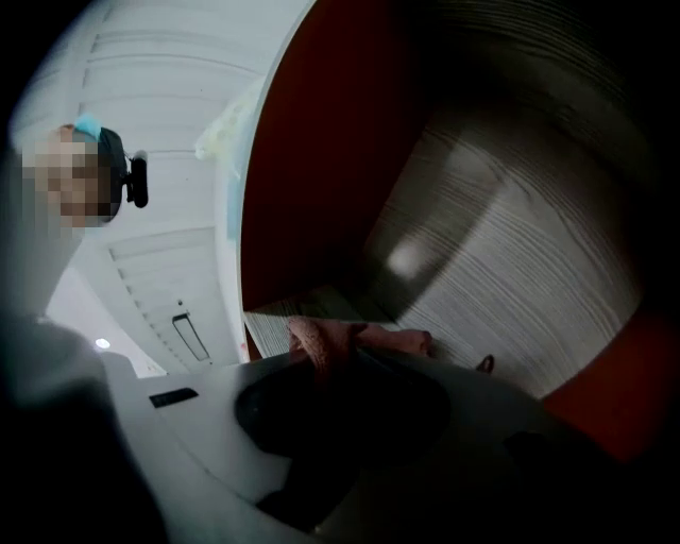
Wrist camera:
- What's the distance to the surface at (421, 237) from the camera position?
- Roughly 0.144 m.
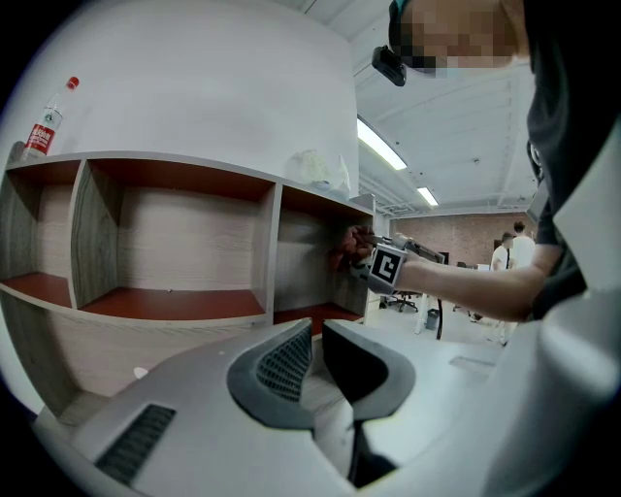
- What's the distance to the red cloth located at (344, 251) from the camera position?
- Roughly 0.331 m.
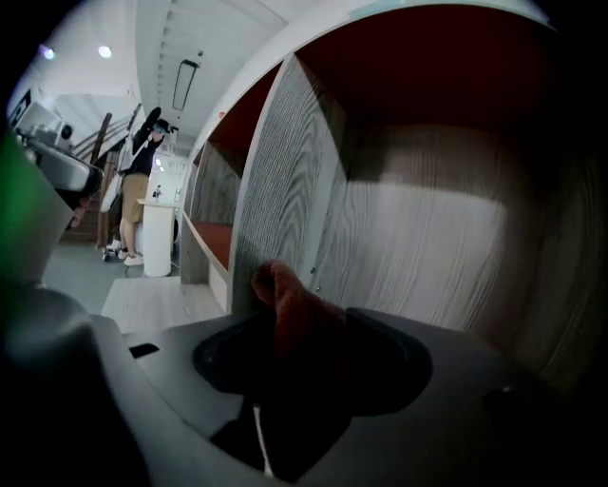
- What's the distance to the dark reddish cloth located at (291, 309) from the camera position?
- Roughly 0.081 m.
